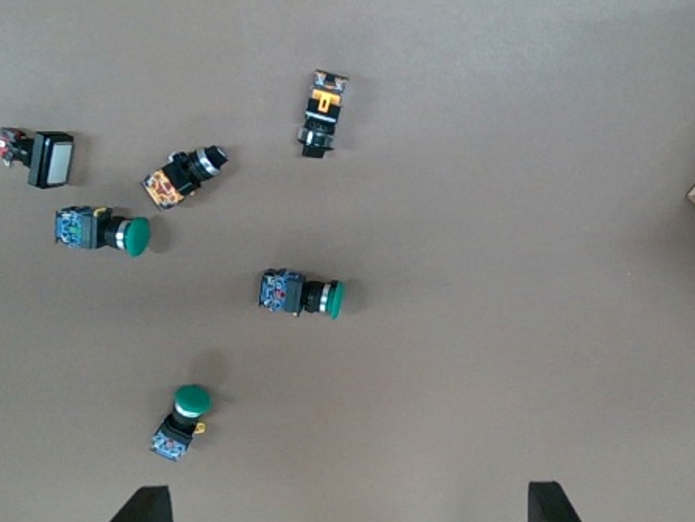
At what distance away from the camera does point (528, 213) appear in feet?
1.902

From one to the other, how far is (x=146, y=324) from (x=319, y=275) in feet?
0.619

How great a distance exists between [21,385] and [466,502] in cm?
50.5

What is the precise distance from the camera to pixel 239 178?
23.21 inches

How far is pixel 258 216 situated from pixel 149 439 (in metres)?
0.286

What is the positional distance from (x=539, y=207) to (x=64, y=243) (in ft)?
1.494

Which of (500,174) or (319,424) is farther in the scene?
(319,424)

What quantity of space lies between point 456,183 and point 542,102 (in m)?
0.108

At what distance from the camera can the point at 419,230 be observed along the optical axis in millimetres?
592

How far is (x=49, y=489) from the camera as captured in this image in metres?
0.704

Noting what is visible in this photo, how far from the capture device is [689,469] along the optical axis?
647 millimetres

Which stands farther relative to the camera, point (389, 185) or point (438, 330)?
point (438, 330)

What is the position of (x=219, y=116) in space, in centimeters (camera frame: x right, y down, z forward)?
(-11.8, -13.4, 57.4)

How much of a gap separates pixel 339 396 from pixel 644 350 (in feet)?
1.068

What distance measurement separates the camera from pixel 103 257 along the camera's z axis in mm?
621

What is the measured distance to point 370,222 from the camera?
0.593m

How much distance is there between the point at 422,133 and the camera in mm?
566

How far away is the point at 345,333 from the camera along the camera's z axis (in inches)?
24.69

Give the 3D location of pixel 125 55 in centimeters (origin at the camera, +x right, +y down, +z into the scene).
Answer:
(-20.0, -18.6, 56.5)

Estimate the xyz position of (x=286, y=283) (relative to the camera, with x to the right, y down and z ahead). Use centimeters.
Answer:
(-5.8, 2.2, 58.8)

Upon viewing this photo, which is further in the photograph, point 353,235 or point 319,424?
point 319,424
